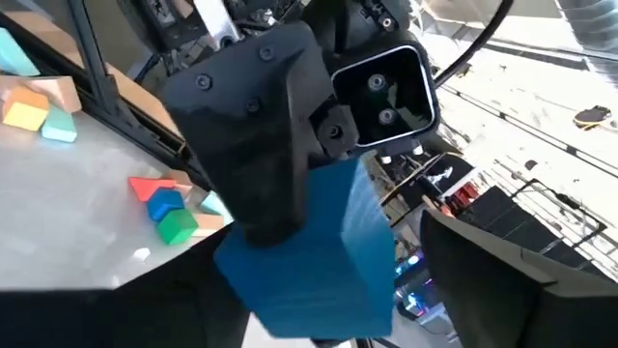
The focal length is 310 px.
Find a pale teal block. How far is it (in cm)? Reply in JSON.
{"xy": [59, 127], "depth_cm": 35.6}
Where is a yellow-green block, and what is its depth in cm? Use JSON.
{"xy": [177, 227], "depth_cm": 36.2}
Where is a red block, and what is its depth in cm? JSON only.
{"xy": [145, 185], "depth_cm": 39.6}
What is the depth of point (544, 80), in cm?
320.2
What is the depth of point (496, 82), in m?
3.758
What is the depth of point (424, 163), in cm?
356.4
